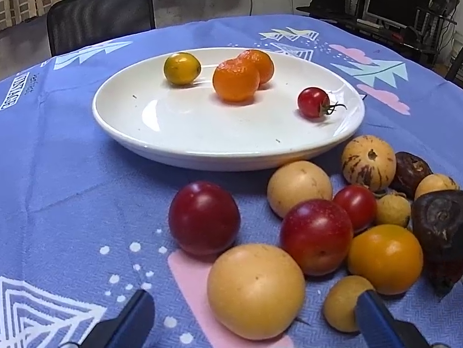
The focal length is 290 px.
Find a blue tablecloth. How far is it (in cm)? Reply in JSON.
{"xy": [19, 206], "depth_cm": 16.9}
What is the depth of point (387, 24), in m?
1.366
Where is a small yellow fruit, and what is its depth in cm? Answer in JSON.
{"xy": [342, 303], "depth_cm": 12.4}
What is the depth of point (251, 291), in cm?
11.8
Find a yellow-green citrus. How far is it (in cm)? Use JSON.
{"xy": [182, 68], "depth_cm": 28.0}
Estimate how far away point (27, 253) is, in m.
0.145
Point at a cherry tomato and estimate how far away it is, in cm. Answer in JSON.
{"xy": [314, 103], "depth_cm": 24.6}
